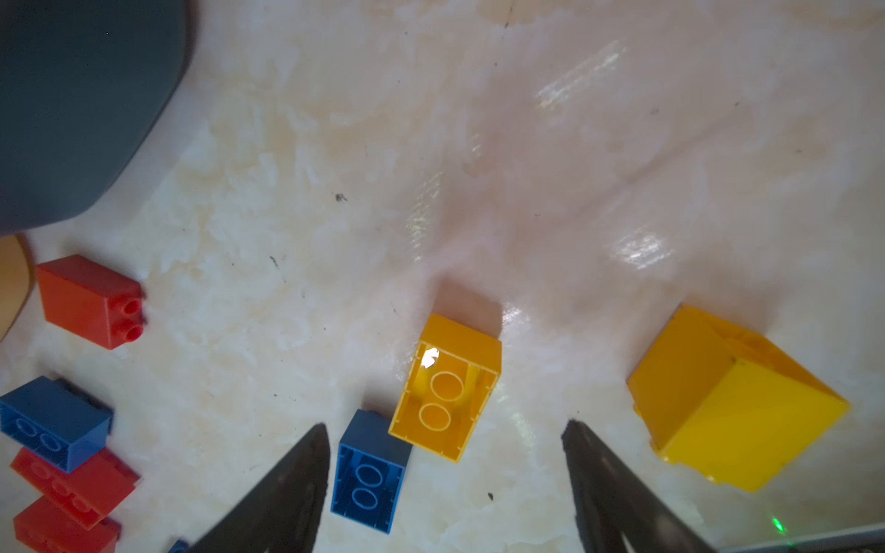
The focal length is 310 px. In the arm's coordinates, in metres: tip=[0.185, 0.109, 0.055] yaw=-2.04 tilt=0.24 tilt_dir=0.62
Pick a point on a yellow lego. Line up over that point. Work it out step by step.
Yellow lego: pixel (456, 363)
Spot straight below the gripper: (457, 382)
Offset right in the image: about -0.002 m
Offset up in the image: about 0.006 m
Image right, in the arm's axes = (cos(yaw), sin(yaw)) = (cos(-2.04), sin(-2.04)) = (-0.452, -0.892)
Image up, in the arm's axes = (-sin(yaw), cos(yaw)) = (0.892, -0.452)
Move = offset right * image right + offset up * image up = -0.002 * (-0.452, -0.892) + 0.006 * (0.892, -0.452) = (0.006, -0.001) m
Goal = tip + move = (0.185, 0.109) + (0.006, -0.001) = (0.191, 0.108) m
Length of the move = sqrt(0.006^2 + (-0.001)^2) = 0.006 m
Lined up already (within 0.02 m)? 0.006 < 0.02, so yes
